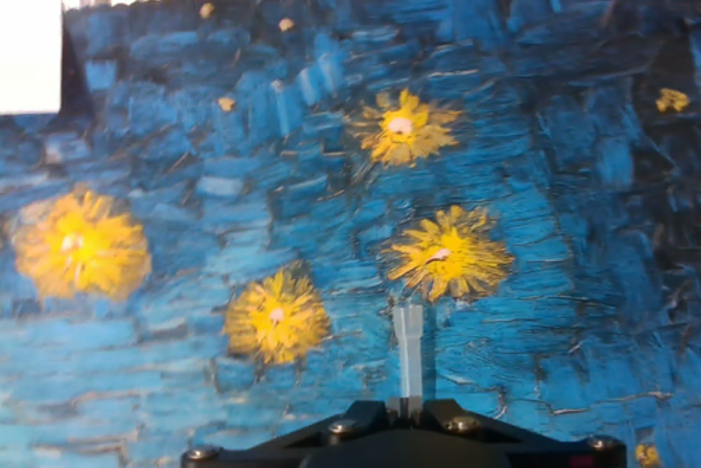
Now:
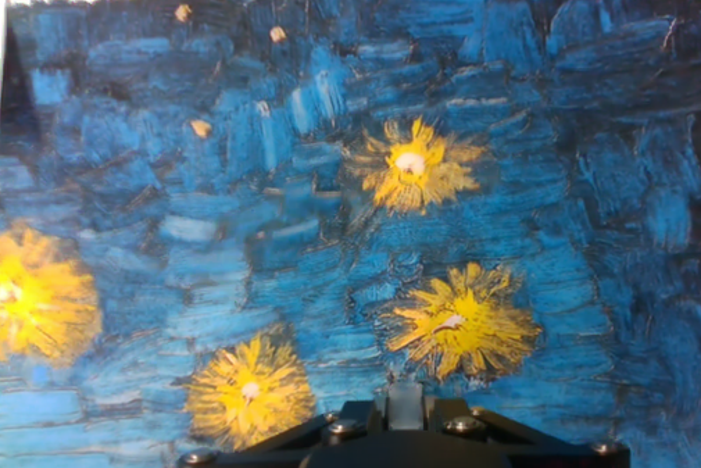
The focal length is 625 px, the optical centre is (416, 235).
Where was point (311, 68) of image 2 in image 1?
[315, 52]
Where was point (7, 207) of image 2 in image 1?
[70, 174]
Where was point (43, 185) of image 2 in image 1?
[98, 155]
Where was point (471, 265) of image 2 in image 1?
[454, 208]
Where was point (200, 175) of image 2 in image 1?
[228, 142]
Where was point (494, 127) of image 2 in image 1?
[468, 93]
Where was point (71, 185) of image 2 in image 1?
[121, 154]
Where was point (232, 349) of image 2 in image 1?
[260, 282]
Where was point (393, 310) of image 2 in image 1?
[391, 246]
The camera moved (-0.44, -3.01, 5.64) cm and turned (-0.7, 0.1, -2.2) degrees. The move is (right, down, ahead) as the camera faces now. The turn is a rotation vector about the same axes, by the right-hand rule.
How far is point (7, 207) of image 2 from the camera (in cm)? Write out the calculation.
In image 1: (70, 174)
Lens distortion: small
With the camera's turn undone = (70, 174) rotated by (0.7, -0.1, 2.2) degrees = (71, 153)
Parallax in x = 71 - 7 = 64 px
Pixels from centre = 71 - 416 = -345 px
Depth = (focal length * move right - pixels from centre * move ahead) / parallax = (625 * (-0.44) - (-345) * 5.64) / 64 = (-275 - (-1945.8)) / 64 = 1670.8 / 64 = 26.1 cm
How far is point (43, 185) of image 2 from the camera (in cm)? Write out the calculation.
In image 1: (98, 155)
Lens distortion: small
With the camera's turn undone = (98, 155) rotated by (0.7, -0.1, 2.2) degrees = (100, 135)
Parallax in x = 100 - 43 = 57 px
Pixels from centre = 100 - 416 = -316 px
Depth = (focal length * move right - pixels from centre * move ahead) / parallax = (625 * (-0.44) - (-316) * 5.64) / 57 = (-275 - (-1782.24)) / 57 = 1507.24 / 57 = 26.4 cm
